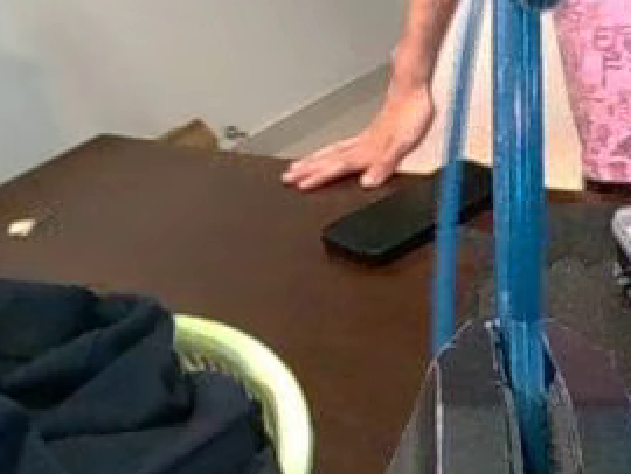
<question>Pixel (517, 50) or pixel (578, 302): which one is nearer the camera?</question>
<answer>Pixel (517, 50).</answer>
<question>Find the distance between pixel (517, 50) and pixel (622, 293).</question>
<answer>52.4 cm.</answer>
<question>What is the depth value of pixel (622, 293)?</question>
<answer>58.8 cm.</answer>
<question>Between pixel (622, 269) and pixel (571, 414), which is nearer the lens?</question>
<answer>Pixel (571, 414).</answer>
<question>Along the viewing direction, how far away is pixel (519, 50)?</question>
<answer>9.7 cm.</answer>
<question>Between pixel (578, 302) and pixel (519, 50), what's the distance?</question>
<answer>52.5 cm.</answer>
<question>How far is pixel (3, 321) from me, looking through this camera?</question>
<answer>48.3 cm.</answer>
